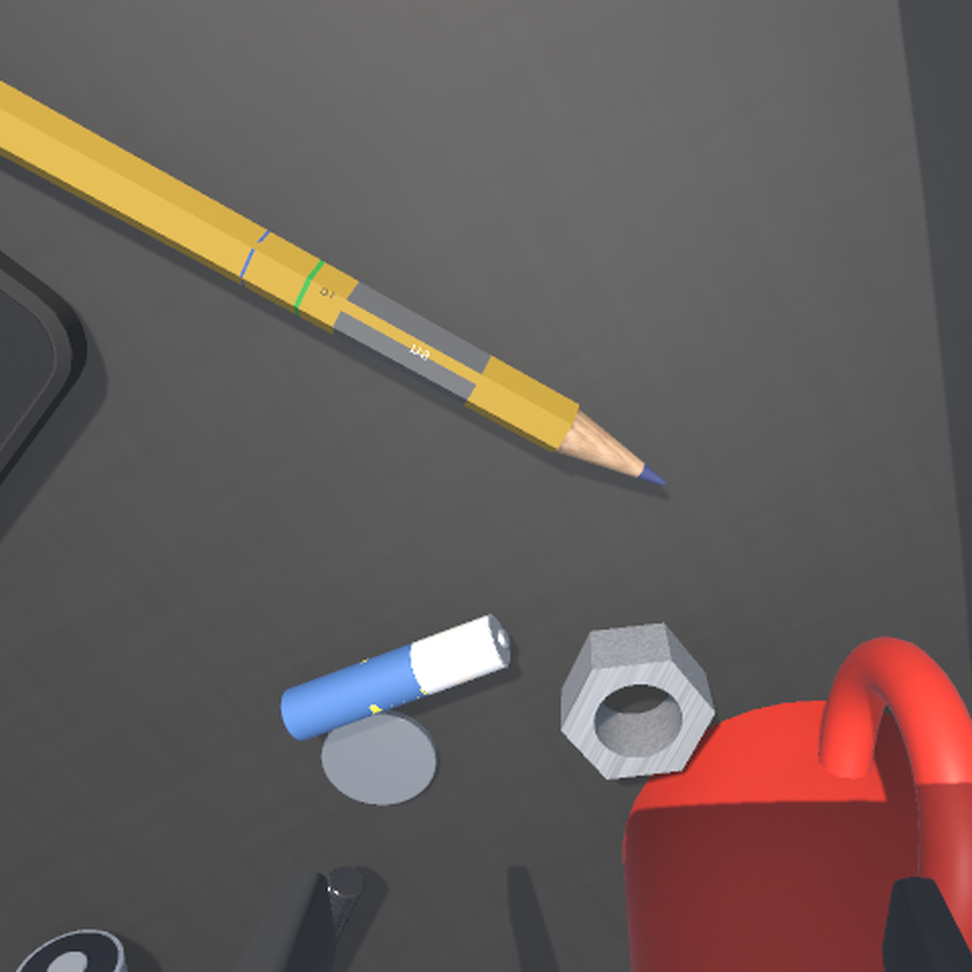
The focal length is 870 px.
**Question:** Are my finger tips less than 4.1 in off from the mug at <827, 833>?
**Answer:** yep

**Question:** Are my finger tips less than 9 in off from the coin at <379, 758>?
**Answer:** yep

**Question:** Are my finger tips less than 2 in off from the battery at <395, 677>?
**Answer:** nope

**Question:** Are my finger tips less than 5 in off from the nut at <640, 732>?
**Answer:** yep

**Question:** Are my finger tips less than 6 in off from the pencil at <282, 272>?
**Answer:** yep

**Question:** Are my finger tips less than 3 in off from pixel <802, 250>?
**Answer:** nope

